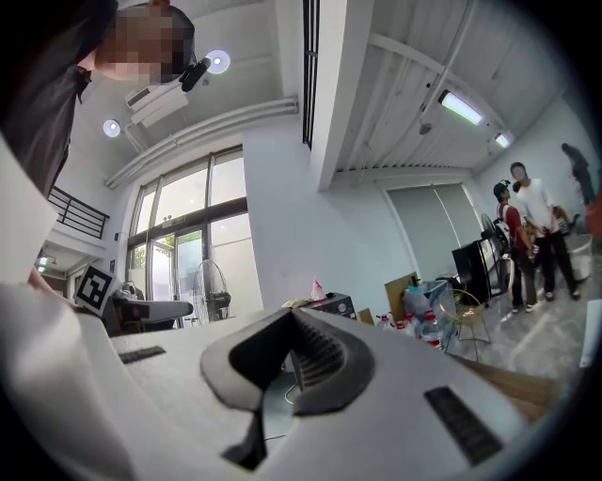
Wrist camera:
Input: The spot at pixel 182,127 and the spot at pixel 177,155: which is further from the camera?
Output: It's the spot at pixel 177,155.
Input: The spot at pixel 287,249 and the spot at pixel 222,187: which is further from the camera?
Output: It's the spot at pixel 222,187.
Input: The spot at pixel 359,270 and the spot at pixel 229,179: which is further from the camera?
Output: It's the spot at pixel 229,179.
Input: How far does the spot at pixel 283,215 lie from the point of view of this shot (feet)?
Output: The camera is 6.9 feet from the spot at pixel 283,215.
